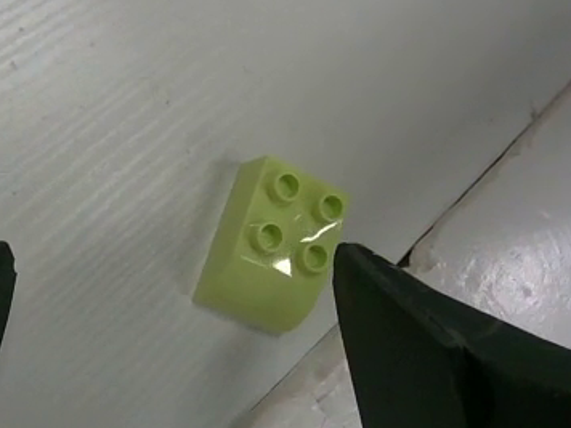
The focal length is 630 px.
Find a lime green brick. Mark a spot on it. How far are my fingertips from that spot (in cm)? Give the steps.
Where the fingertips would meet: at (180, 256), depth: about 14.9 cm
Lime green brick: at (278, 234), depth: about 18.7 cm
Forward = object depth - fingertip depth = 18.7 - 14.9 = 3.8 cm
Right of the fingertips: about 2.8 cm
Down from the fingertips: about -0.2 cm
Distance = sqrt(forward^2 + right^2 + down^2) = sqrt(3.8^2 + 2.8^2 + (-0.2)^2) = 4.7 cm
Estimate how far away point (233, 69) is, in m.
0.210
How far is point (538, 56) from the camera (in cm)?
26.2
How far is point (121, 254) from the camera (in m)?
0.190
